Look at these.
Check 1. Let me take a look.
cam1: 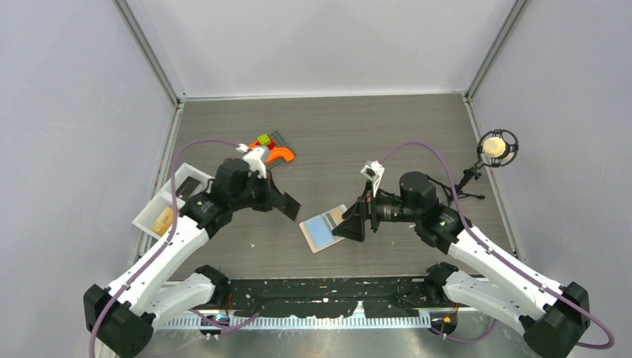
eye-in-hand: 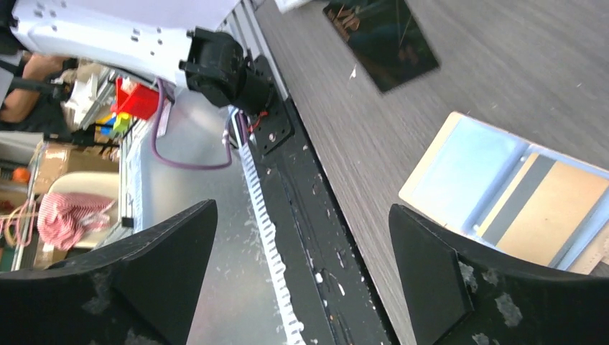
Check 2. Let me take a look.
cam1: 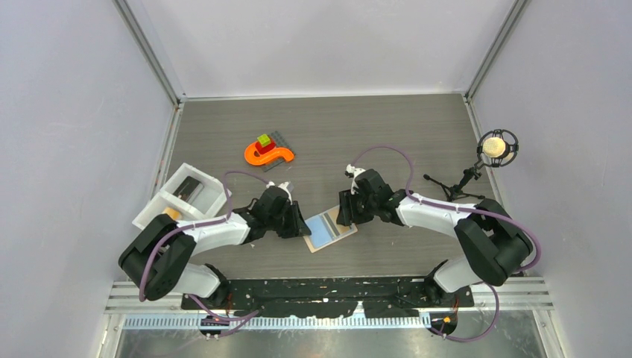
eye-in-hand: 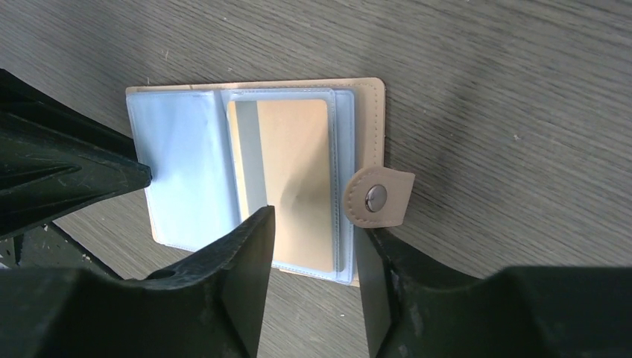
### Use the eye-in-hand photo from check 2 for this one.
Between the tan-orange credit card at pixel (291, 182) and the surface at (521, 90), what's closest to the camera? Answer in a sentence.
Between the surface at (521, 90) and the tan-orange credit card at pixel (291, 182), the nearer to the camera turns out to be the surface at (521, 90).

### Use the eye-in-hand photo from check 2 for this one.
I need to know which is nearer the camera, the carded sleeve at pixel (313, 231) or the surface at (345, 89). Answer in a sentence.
Weighing the carded sleeve at pixel (313, 231) against the surface at (345, 89) for camera distance, the nearer is the surface at (345, 89).

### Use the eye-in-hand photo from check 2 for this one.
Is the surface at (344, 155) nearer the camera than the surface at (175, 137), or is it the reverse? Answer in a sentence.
Between the surface at (344, 155) and the surface at (175, 137), the one closer to the camera is the surface at (344, 155).

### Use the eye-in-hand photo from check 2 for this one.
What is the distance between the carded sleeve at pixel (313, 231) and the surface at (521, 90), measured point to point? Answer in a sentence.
The real-world distance between the carded sleeve at pixel (313, 231) and the surface at (521, 90) is approximately 4.2 inches.

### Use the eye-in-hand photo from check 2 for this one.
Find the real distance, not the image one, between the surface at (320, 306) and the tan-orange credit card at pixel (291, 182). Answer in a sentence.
Taking depth into account, the surface at (320, 306) and the tan-orange credit card at pixel (291, 182) are 3.2 inches apart.

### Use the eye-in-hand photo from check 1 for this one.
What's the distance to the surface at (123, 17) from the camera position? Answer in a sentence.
From the lens, the surface at (123, 17) is about 24.6 inches away.

